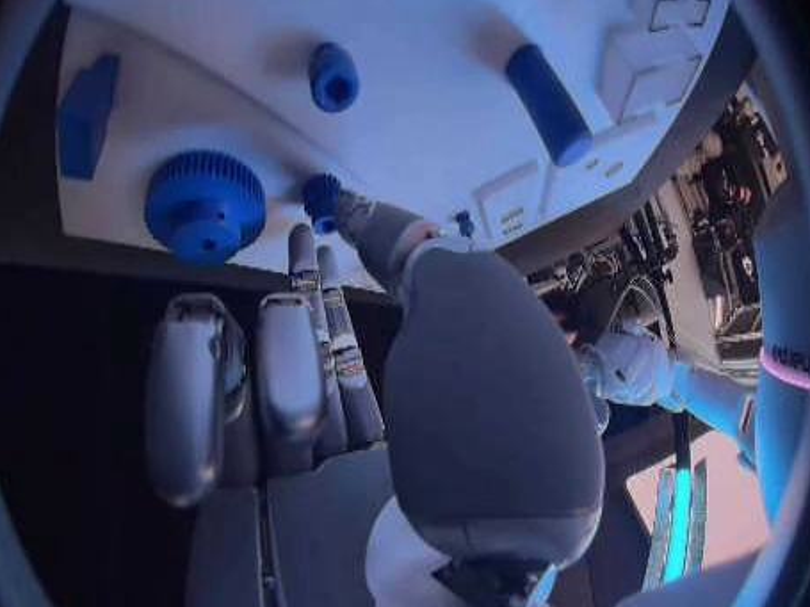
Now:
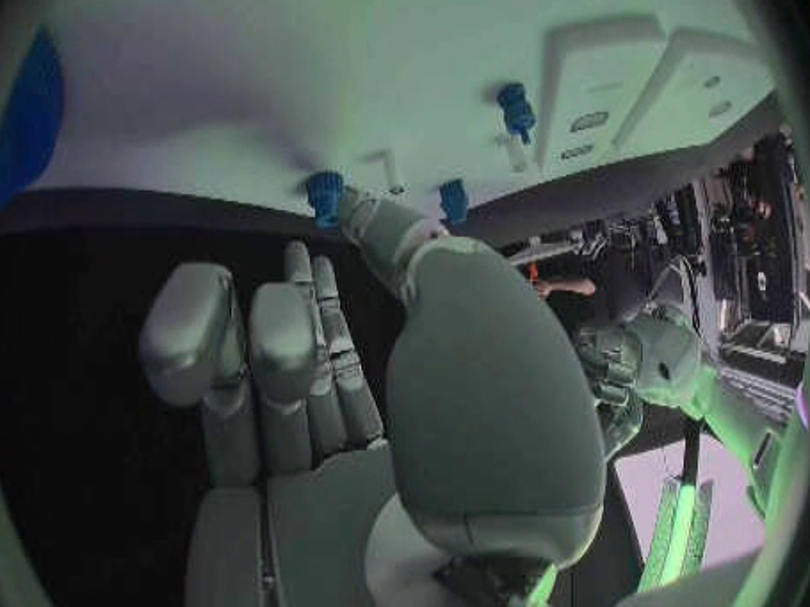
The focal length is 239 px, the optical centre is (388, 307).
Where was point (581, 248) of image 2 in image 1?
[566, 283]
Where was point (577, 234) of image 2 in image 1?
[562, 270]
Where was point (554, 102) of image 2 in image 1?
[486, 214]
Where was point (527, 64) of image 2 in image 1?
[467, 203]
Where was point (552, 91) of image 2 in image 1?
[483, 210]
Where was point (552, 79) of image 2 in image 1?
[482, 205]
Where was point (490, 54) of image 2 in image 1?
[447, 205]
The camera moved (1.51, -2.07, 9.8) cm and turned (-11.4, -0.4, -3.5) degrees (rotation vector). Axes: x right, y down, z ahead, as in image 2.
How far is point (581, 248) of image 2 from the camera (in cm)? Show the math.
Same point in image 1: (566, 283)
Lens distortion: too large to triangulate
Depth ≈ 115.4 cm
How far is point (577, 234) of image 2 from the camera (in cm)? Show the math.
Same point in image 1: (562, 270)
Lens distortion: too large to triangulate
Depth ≈ 115.2 cm
